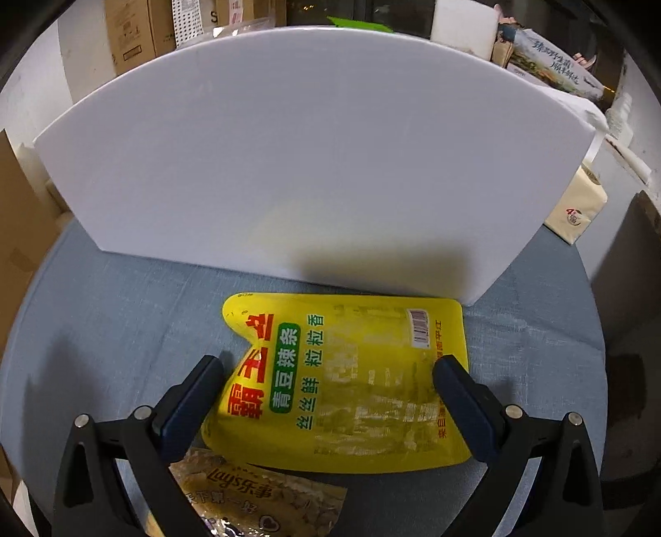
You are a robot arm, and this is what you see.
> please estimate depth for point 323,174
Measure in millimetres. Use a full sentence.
Point 323,174 sits 78 mm from the camera.
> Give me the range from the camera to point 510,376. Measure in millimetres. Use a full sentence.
In this image, the depth of point 510,376 is roughly 112 mm.
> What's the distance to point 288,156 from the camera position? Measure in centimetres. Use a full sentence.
The estimated depth of point 288,156 from the camera is 7.3 cm.
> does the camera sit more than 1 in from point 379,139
Yes.
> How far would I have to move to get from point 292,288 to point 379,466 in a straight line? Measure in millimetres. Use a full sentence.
Measured in 3D, the distance from point 292,288 to point 379,466 is 100 mm.
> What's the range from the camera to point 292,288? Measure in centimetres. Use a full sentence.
The range from the camera to point 292,288 is 13.9 cm.
